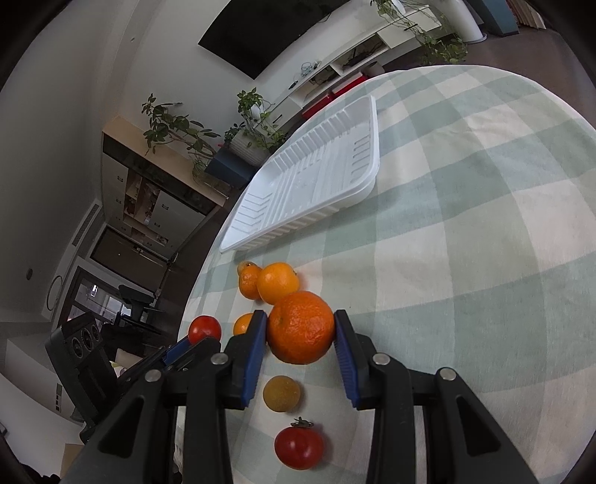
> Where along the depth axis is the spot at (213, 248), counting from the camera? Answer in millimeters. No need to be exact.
Roughly 556 mm
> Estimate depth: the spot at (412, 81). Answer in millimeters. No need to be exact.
Roughly 236 mm
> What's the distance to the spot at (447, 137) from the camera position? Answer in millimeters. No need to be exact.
Roughly 156 mm
